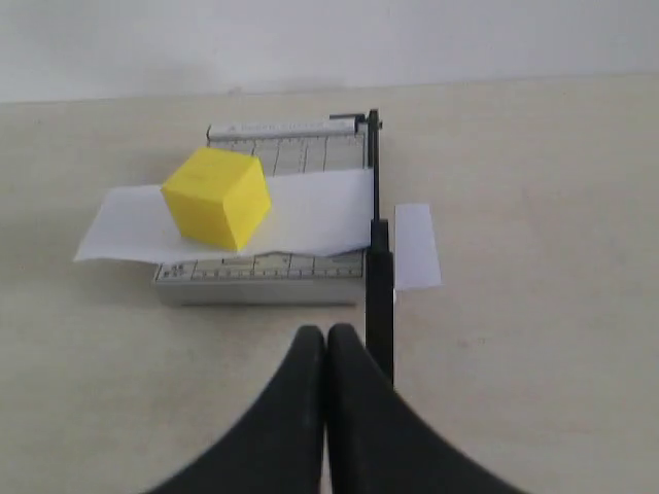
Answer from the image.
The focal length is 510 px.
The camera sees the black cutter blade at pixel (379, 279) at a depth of 35.7 centimetres.
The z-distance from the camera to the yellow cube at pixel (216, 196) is 40.0 centimetres.
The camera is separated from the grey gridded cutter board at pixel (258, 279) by 41.1 centimetres.
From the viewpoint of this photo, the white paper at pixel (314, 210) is 46.1 centimetres away.
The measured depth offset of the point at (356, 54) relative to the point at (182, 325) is 21.4 centimetres.
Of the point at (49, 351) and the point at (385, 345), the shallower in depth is the point at (385, 345).
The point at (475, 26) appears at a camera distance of 60.8 centimetres.
